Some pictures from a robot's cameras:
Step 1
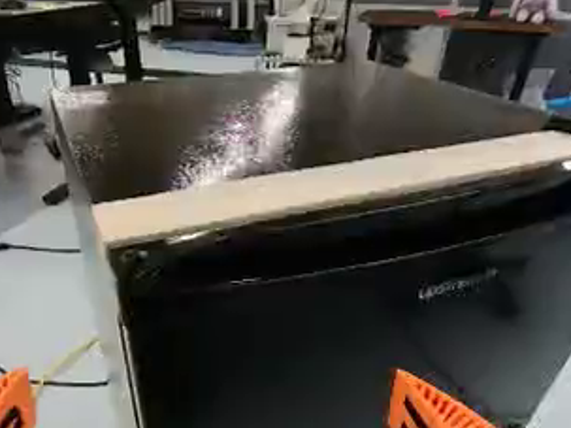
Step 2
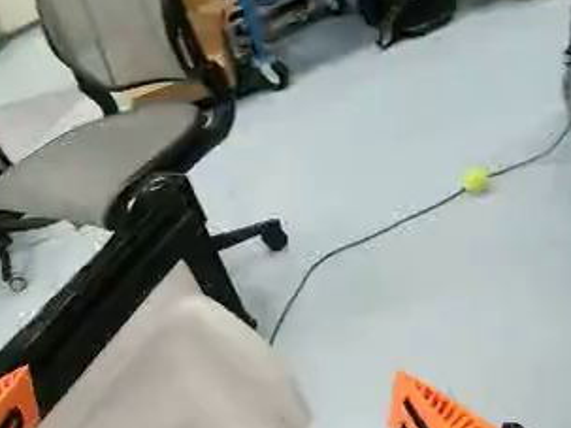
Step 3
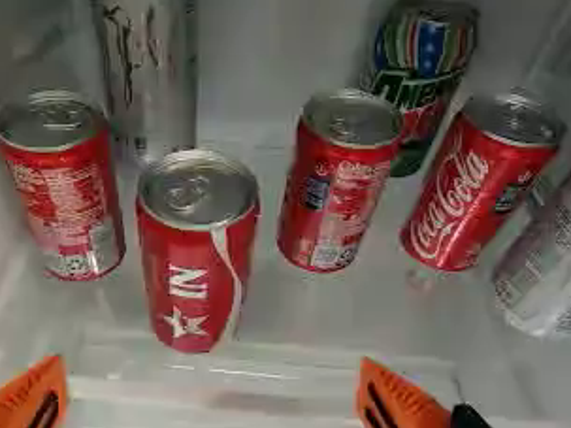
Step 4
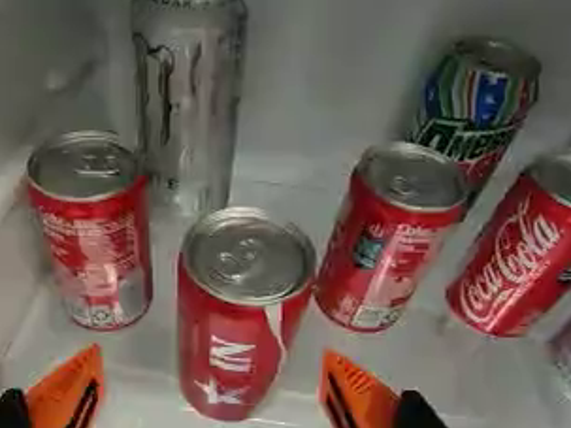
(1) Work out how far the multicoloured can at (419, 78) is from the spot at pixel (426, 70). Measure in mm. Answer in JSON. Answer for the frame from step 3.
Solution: {"result_mm": 6}
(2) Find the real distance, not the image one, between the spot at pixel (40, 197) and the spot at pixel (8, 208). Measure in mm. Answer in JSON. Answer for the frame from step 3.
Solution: {"result_mm": 66}
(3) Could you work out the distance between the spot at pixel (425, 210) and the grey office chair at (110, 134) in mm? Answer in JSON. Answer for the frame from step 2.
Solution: {"result_mm": 906}
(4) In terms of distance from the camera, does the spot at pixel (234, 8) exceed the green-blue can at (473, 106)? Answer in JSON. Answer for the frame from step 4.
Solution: {"result": false}
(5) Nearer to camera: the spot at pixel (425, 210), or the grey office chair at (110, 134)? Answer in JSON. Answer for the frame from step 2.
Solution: {"result": "grey office chair at (110, 134)"}
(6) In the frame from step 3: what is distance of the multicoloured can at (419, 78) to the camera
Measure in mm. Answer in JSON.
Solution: {"result_mm": 340}
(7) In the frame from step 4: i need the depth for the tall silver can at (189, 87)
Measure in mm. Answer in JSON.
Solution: {"result_mm": 263}
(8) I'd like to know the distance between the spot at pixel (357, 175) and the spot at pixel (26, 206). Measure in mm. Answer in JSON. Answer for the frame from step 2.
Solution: {"result_mm": 1058}
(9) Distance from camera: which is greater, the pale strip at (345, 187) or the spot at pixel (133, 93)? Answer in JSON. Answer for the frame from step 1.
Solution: {"result": "spot at pixel (133, 93)"}
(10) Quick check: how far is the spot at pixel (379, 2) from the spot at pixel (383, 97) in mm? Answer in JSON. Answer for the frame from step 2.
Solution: {"result_mm": 714}
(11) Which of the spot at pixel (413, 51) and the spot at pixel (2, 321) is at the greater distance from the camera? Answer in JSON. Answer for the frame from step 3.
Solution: {"result": "spot at pixel (413, 51)"}
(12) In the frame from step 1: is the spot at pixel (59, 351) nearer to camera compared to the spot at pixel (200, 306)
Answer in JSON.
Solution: {"result": false}
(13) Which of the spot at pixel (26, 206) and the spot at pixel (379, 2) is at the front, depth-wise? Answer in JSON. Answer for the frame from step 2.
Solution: {"result": "spot at pixel (26, 206)"}
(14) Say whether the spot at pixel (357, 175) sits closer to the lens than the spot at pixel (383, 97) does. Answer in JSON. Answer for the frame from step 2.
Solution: {"result": true}
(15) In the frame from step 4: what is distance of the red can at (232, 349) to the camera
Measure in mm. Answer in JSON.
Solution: {"result_mm": 180}
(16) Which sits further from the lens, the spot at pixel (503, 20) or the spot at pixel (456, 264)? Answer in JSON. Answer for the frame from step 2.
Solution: {"result": "spot at pixel (503, 20)"}
